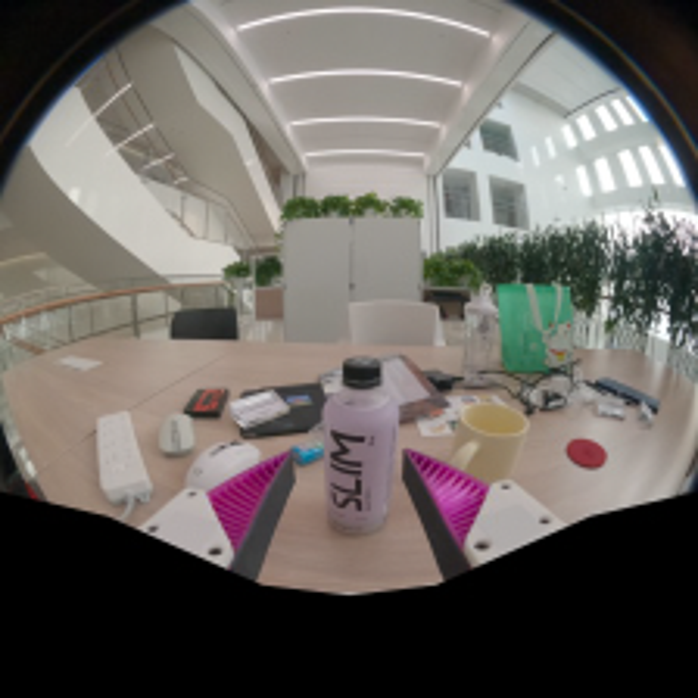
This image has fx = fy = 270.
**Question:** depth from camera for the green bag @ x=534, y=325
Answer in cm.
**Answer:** Its depth is about 64.4 centimetres.

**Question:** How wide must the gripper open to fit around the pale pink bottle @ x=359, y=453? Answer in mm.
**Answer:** Maybe 58 millimetres.

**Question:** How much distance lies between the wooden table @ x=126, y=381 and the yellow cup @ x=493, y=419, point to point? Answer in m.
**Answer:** About 0.878 metres, straight-line.

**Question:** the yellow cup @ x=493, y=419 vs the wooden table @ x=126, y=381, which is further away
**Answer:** The wooden table is further.

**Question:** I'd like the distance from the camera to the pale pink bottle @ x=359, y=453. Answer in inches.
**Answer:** 7.8 inches, roughly.

